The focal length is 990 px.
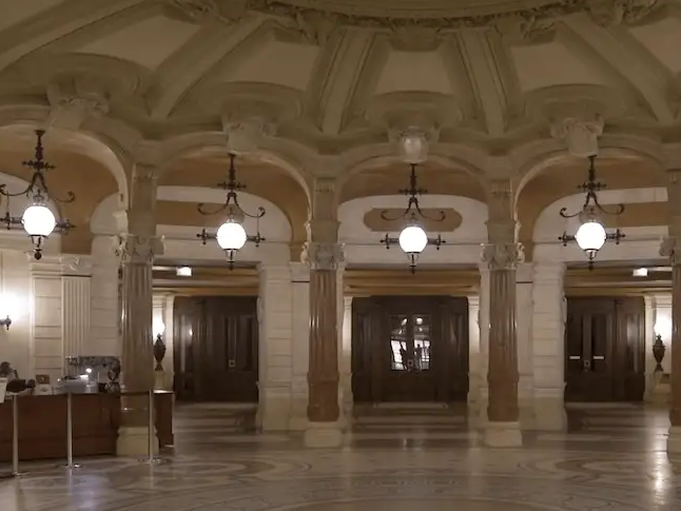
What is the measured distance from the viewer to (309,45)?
12.3 m

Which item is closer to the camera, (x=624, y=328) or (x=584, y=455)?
(x=584, y=455)

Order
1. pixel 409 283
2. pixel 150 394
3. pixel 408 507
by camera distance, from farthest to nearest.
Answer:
pixel 409 283 → pixel 150 394 → pixel 408 507

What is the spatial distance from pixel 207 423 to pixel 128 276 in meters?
6.99

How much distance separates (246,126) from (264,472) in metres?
4.82

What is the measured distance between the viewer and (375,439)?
626 inches

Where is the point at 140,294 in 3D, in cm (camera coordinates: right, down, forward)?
(-279, 56, 1433)

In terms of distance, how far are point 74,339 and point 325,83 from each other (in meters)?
7.05

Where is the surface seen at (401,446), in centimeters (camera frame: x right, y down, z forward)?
(91, 287, 1478)

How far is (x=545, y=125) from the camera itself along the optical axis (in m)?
13.8

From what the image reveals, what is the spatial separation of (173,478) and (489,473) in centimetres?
361

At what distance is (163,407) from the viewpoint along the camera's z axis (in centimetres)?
1482

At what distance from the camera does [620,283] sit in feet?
81.4

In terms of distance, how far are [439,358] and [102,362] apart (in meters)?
14.0

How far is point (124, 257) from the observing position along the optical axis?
1428 centimetres

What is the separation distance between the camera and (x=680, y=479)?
1050cm

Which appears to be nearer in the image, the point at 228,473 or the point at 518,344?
the point at 228,473

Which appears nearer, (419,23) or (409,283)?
(419,23)

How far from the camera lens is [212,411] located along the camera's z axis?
24532 millimetres

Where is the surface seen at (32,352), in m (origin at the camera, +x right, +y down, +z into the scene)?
(-5.15, 1.65, 17.26)

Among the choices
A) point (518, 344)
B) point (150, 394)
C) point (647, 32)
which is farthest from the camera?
point (518, 344)

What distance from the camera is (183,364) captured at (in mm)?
28840

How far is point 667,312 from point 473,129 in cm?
1554
